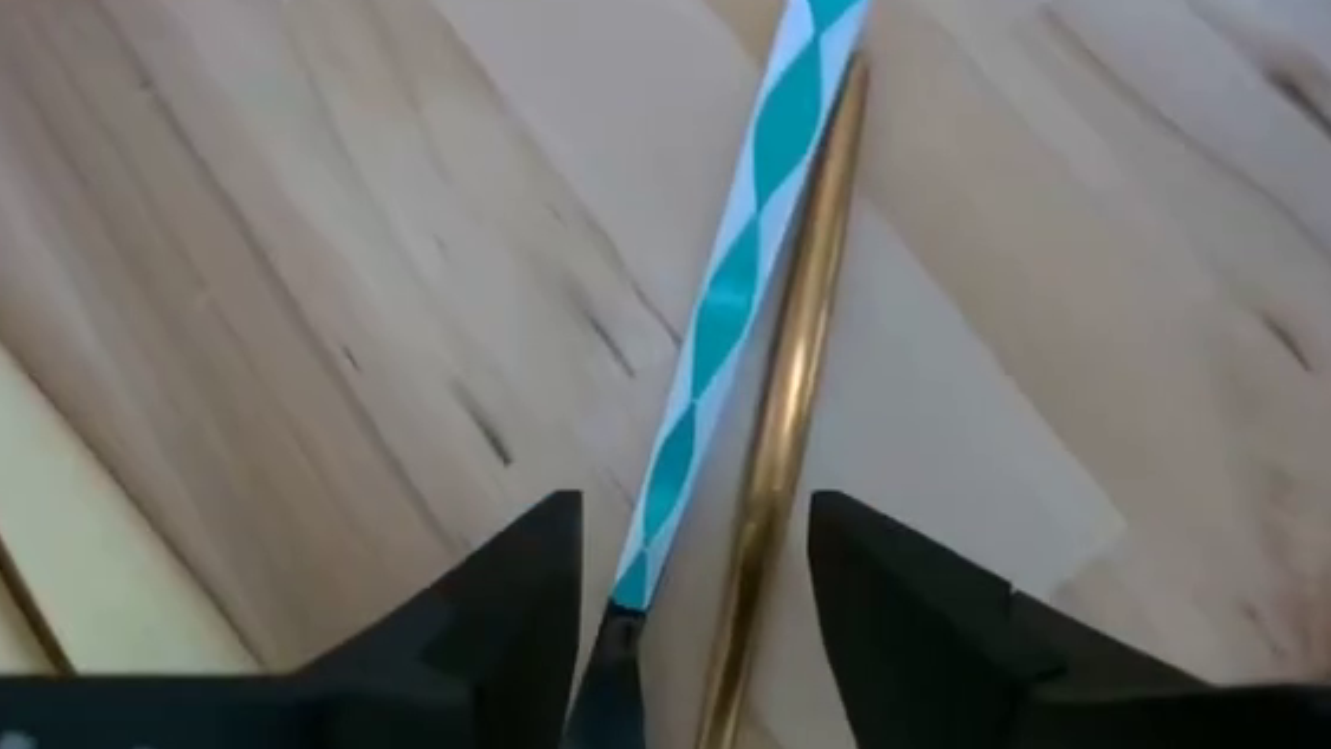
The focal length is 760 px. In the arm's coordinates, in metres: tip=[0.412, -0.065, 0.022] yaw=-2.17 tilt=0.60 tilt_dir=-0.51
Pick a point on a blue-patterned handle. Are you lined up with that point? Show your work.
Blue-patterned handle: pixel (819, 31)
Going straight down, the gripper lands at: (694, 535)
Gap right in the image ≈ 0.023 m
Gap up in the image ≈ 0.086 m
Image right, in the arm's axes = (cos(yaw), sin(yaw)) = (cos(-2.17), sin(-2.17)) = (-0.564, -0.826)
Image up, in the arm's axes = (-sin(yaw), cos(yaw)) = (0.826, -0.564)
Move = gap right × image right + gap up × image up = 0.023 × (-0.564, -0.826) + 0.086 × (0.826, -0.564) = (0.058, -0.068) m
Target = tip + move = (0.412, -0.065) + (0.058, -0.068) = (0.470, -0.133) m
Length of the move = √(0.058² + (-0.068)²) = 0.089 m
Lined up (within 0.02 m)? 0.089 ≥ 0.02, so no
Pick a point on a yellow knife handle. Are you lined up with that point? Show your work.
Yellow knife handle: pixel (135, 622)
Going straight down, the gripper lands at: (694, 535)
Gap right in the image ≈ -0.099 m
Gap up in the image ≈ -0.015 m
Image right, in the arm's axes = (cos(yaw), sin(yaw)) = (cos(-2.17), sin(-2.17)) = (-0.564, -0.826)
Image up, in the arm's axes = (-sin(yaw), cos(yaw)) = (0.826, -0.564)
Move = gap right × image right + gap up × image up = -0.099 × (-0.564, -0.826) + (-0.015) × (0.826, -0.564) = (0.043, 0.090) m
Target = tip + move = (0.412, -0.065) + (0.043, 0.090) = (0.455, 0.025) m
Length of the move = √(0.043² + 0.090²) = 0.100 m
Lined up (within 0.02 m)? 0.100 ≥ 0.02, so no
